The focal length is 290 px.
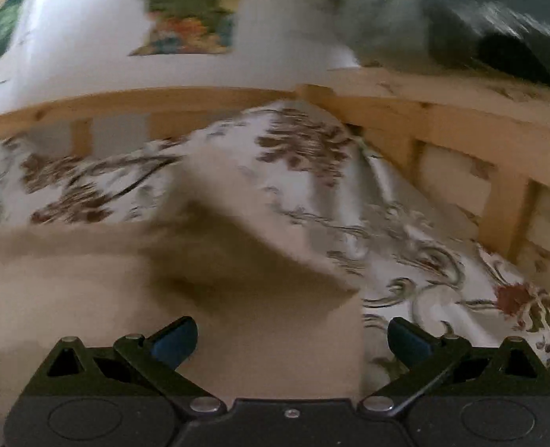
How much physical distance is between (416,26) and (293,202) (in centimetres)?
28.3

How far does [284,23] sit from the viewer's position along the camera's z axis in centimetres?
61.7

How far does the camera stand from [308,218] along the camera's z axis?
33.7cm

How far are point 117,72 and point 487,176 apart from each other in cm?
73.6

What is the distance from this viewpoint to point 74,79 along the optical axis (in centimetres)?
51.7

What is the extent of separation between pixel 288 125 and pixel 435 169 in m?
0.237

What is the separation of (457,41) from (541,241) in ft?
0.783

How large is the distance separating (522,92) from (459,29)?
99 mm

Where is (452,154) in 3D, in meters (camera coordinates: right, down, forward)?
(0.226, -0.094, 0.323)

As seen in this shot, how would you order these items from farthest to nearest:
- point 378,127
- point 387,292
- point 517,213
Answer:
point 378,127 > point 517,213 > point 387,292

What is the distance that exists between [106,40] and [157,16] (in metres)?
0.133

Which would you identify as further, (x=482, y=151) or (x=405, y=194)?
(x=405, y=194)

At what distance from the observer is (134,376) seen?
0.066m

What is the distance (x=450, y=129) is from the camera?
0.307 metres

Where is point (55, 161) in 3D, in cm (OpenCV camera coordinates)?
(-48.6, -14.8, 50.7)

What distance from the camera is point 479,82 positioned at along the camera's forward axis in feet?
0.877

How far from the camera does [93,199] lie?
37.9 centimetres

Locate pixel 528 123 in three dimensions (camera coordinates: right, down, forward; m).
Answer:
(0.260, -0.113, 0.209)

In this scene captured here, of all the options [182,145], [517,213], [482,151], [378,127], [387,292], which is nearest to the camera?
[387,292]

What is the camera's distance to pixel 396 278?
20.6cm

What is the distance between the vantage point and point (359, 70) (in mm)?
523

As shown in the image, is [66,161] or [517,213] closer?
[517,213]

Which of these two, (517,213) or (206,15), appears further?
(206,15)
